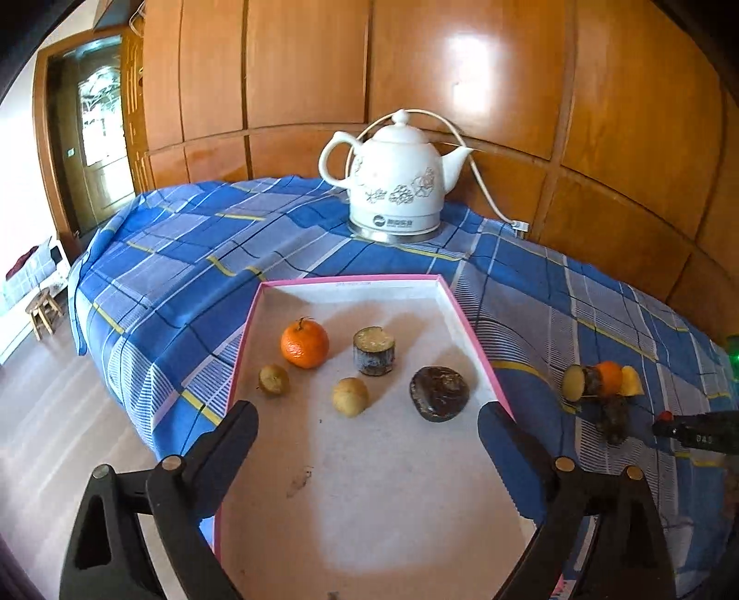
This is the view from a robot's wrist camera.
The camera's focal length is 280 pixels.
Estimate the camera's range to the spot at pixel x=248, y=335. 225 mm
Estimate the camera's range to the spot at pixel x=208, y=511. 59 mm
Estimate the camera's range to the spot at pixel x=339, y=544. 130 mm
